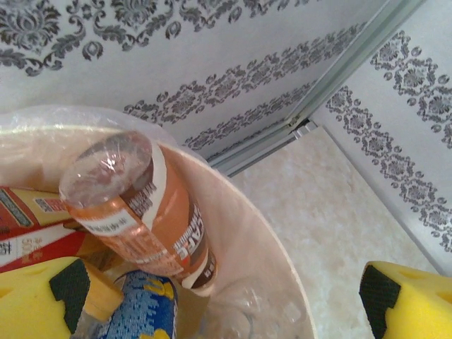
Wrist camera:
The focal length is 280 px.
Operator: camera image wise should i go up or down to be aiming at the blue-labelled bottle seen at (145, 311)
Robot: Down
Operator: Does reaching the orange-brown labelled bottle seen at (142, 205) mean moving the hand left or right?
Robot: Left
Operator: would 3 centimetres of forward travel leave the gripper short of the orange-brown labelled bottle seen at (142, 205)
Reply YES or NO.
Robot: YES
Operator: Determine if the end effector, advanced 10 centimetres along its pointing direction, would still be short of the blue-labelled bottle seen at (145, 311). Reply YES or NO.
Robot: NO
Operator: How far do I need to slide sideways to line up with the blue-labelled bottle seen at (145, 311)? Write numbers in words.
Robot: Five centimetres left
